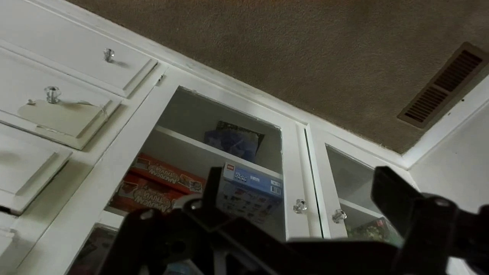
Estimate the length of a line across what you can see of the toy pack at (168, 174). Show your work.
True span ~ 6.1 cm
Opposite edges: (164, 184), (172, 166)
Span in the image = sqrt((172 - 164)**2 + (184 - 166)**2) = 20 px
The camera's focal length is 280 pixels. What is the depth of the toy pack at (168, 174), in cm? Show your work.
Distance = focal length * true span / span in the image = 280 * 6.1 / 20 = 85.4 cm
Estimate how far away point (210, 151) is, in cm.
81.3
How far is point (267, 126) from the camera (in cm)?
108.5
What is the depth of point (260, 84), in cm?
112.9
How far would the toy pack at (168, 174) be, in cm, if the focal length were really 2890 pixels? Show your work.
Distance = focal length * true span / span in the image = 2890 * 6.1 / 20 = 881.5 cm
